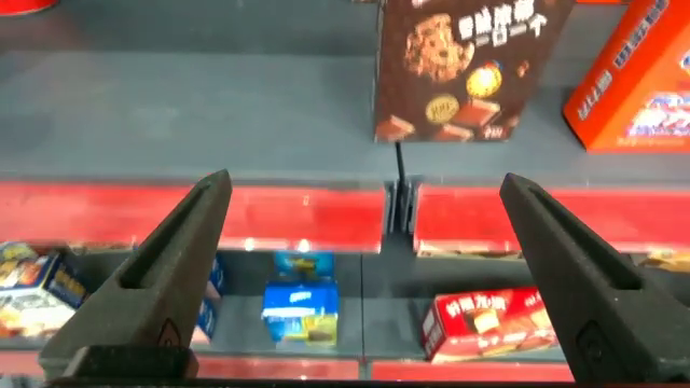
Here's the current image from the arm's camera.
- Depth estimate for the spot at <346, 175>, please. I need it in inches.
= 8
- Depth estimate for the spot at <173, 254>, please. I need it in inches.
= 3
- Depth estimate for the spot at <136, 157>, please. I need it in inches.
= 9
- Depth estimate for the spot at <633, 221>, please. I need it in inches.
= 8
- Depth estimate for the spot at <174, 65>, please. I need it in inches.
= 11
